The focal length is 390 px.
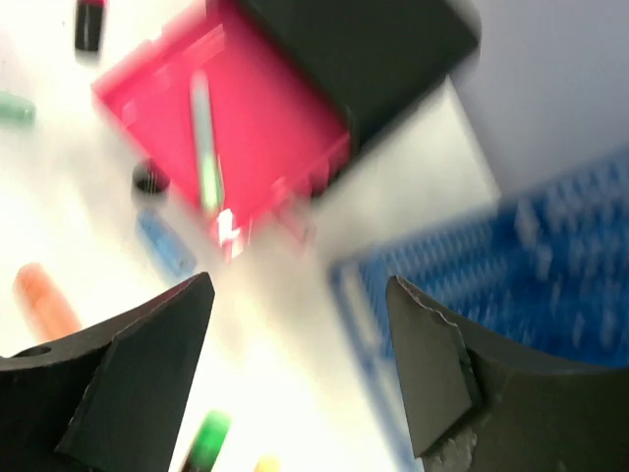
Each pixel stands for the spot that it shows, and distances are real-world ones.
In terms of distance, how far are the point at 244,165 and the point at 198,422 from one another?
0.868 feet

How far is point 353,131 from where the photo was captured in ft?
1.069

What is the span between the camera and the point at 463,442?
75 mm

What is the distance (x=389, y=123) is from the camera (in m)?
0.351

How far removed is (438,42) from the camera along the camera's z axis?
358 millimetres

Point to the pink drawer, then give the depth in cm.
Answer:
[265, 118], 34.8 cm

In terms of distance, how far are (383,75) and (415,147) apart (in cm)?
22.2

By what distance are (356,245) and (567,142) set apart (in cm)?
28.1

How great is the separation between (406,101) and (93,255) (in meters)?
0.349

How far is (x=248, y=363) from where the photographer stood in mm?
419

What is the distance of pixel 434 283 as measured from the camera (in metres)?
0.470

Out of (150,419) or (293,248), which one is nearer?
(150,419)

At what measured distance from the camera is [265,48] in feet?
1.151

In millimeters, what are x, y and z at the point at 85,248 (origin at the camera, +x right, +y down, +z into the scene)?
(-241, 7, 401)

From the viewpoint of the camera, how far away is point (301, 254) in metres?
0.462

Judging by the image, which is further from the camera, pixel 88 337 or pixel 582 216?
pixel 582 216

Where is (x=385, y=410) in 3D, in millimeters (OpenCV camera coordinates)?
(83, 197, 447)

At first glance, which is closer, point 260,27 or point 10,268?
point 260,27
